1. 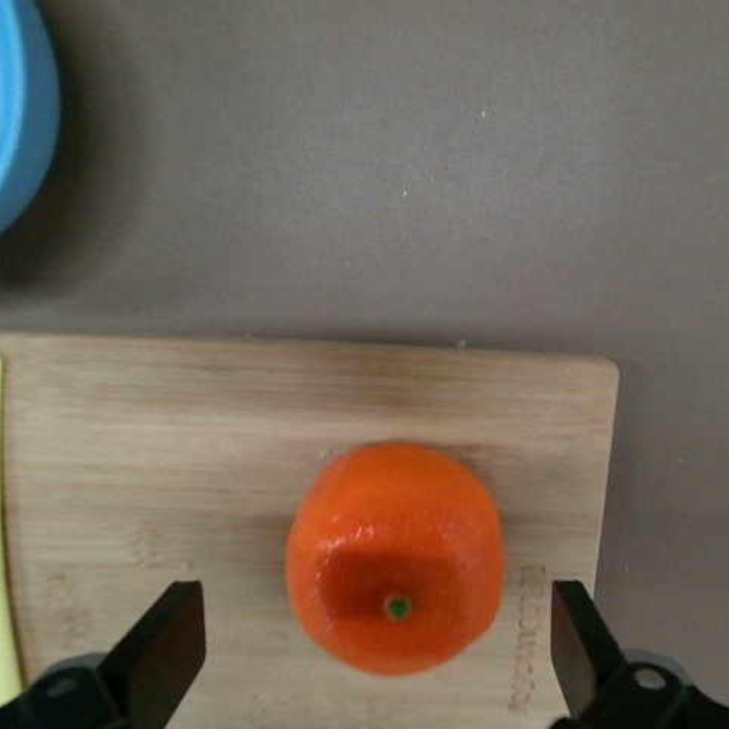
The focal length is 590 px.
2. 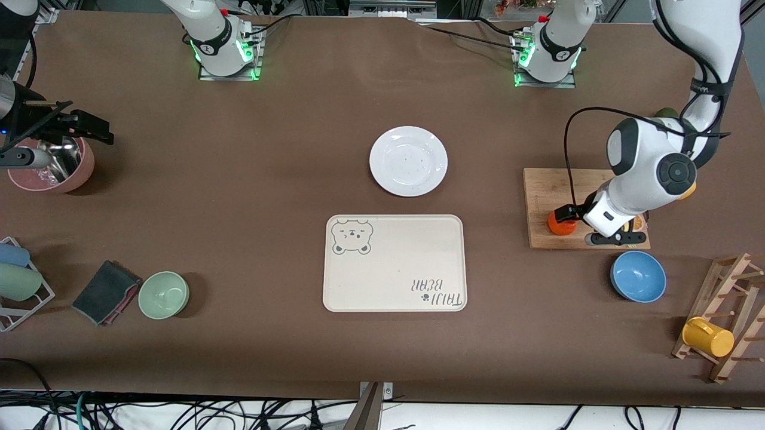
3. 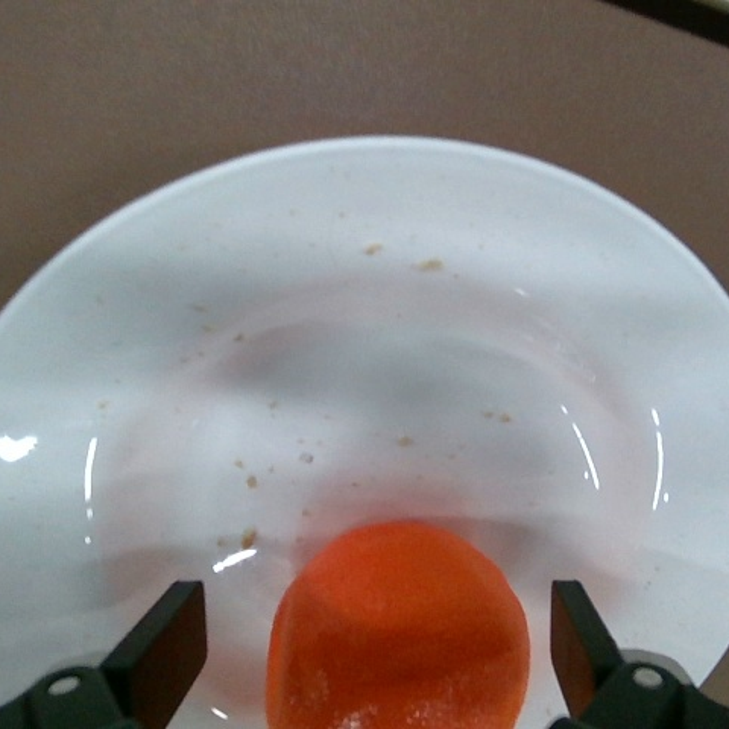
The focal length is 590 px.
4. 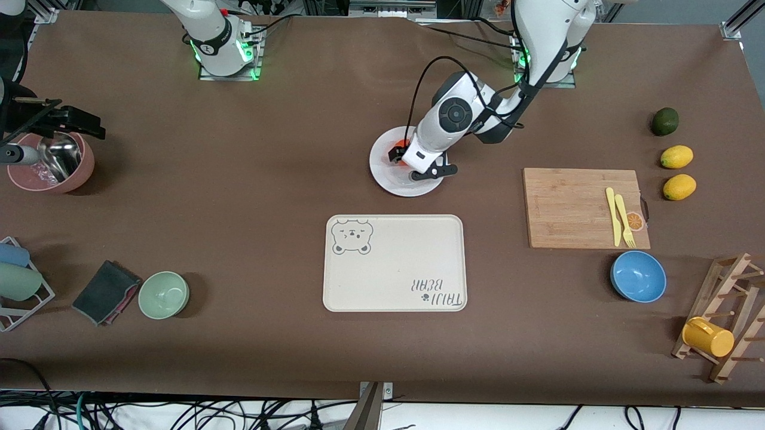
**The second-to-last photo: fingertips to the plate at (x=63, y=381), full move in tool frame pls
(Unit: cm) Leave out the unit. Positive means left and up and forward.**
(+7.4, +6.2, -2.0)

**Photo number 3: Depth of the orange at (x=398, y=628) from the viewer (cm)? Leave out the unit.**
14.1

